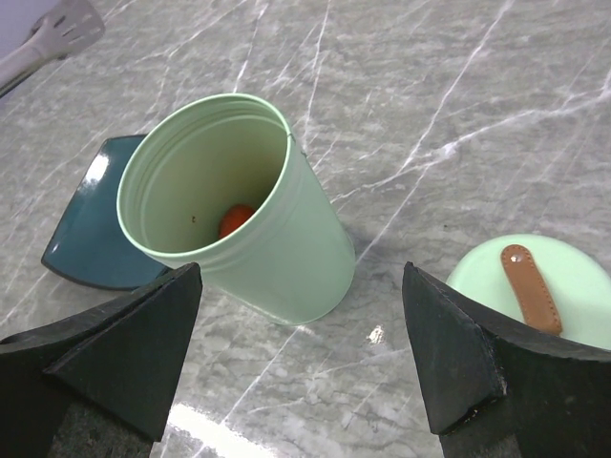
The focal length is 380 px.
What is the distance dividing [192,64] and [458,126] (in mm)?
370

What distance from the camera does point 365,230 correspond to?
0.327 metres

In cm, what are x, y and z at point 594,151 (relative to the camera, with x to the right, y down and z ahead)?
(22.4, -6.0, 29.5)

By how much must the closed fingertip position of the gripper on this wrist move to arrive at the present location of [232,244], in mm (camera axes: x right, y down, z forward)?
(-33, -10, 32)

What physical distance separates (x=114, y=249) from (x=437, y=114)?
1.157 feet

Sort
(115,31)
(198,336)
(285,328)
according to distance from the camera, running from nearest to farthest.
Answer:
(285,328) → (198,336) → (115,31)

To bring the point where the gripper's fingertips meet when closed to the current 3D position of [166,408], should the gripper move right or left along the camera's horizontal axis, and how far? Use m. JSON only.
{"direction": "left", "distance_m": 0.040}

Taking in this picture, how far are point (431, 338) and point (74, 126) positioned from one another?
603mm

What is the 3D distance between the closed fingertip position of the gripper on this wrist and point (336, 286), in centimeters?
14.4

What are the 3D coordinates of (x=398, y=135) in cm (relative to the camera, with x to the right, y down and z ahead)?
(8.2, -8.8, 36.0)

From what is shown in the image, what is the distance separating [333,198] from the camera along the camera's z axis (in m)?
0.352

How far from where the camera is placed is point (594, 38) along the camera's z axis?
33.9cm

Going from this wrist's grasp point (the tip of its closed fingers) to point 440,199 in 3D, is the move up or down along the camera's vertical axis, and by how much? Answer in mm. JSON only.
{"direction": "up", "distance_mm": 41}

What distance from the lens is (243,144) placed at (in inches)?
10.20

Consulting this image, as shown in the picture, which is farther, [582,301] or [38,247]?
[38,247]

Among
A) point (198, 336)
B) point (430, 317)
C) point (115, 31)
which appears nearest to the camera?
point (430, 317)

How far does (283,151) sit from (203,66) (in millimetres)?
326

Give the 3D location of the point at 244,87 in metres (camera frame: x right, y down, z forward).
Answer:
(-0.083, -0.172, 0.460)

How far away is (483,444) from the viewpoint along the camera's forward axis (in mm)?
79

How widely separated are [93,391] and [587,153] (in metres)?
0.356

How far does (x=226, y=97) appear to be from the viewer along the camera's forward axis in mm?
223

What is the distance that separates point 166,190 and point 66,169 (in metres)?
0.351

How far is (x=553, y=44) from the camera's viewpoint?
349mm

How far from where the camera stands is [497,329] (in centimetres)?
8.2

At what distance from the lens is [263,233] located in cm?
18.8

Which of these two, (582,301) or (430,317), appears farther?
(582,301)
